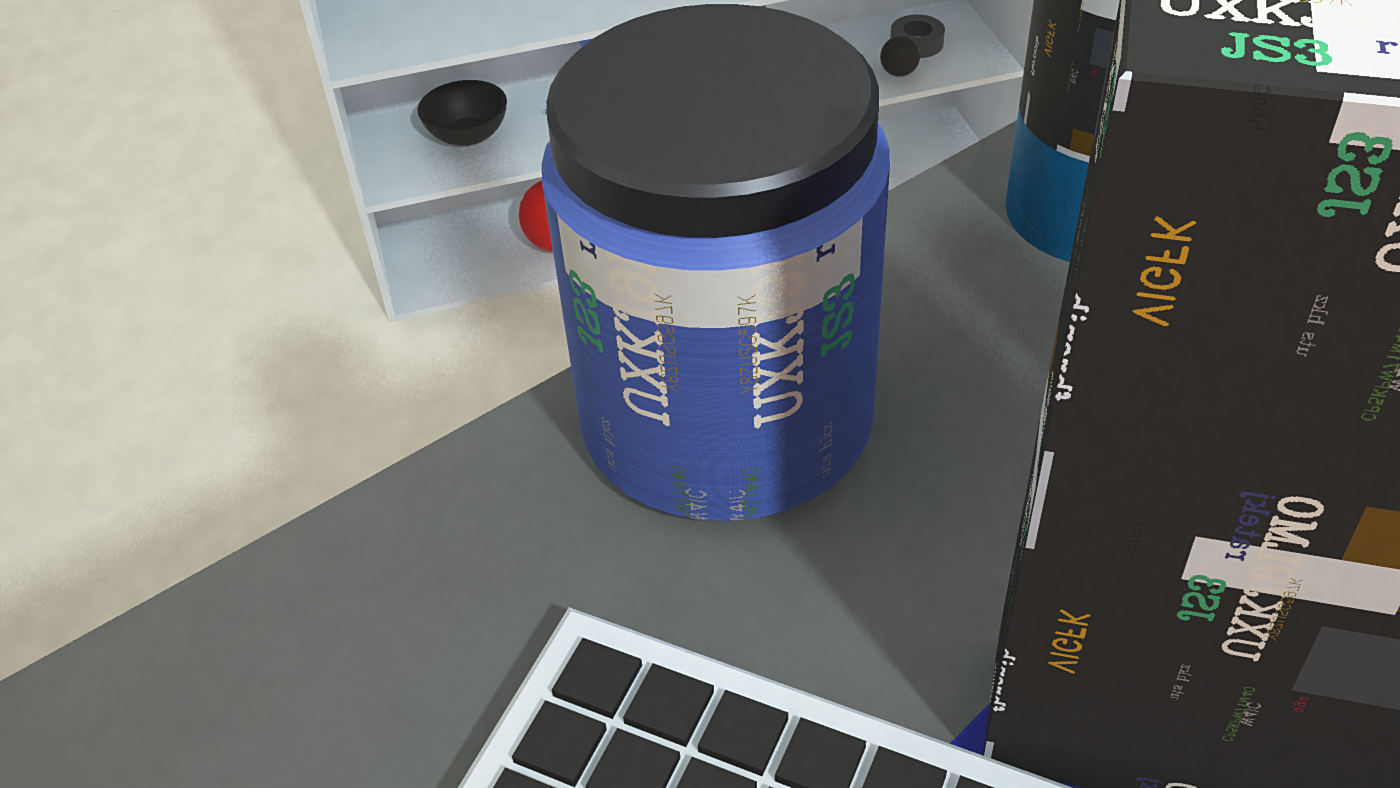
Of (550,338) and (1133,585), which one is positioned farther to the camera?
(550,338)

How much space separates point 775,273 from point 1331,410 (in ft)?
0.422

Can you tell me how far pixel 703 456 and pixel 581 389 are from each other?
0.040 metres

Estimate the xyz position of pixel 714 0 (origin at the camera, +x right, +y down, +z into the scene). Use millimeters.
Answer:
(14, -382, 1356)

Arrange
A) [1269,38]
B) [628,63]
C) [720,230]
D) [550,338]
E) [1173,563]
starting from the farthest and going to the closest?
[550,338] > [628,63] > [720,230] > [1173,563] > [1269,38]

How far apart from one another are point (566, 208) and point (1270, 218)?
0.171 meters

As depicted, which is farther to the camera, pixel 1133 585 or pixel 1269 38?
pixel 1133 585

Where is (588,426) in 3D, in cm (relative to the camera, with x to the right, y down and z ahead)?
(-3.1, 0.9, 38.5)

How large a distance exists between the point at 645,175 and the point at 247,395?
121.6 cm

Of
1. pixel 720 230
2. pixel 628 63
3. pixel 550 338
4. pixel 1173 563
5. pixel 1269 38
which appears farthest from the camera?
pixel 550 338

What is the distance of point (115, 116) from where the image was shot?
1.799 meters

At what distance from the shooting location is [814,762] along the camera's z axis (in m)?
0.314

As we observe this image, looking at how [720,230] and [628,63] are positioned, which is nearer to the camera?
[720,230]

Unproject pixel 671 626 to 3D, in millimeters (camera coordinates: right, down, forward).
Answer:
(-7, 60, 362)

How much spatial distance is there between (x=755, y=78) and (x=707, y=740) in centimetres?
15.5

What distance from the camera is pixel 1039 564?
10.69 inches

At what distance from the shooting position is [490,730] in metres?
0.343

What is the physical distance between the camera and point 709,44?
34.2 centimetres

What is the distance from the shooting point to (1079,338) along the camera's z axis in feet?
0.749

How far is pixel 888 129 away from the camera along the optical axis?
5.549 feet

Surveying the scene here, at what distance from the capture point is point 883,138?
34.4 centimetres

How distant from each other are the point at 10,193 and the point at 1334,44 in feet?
5.813

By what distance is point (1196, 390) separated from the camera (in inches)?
9.05
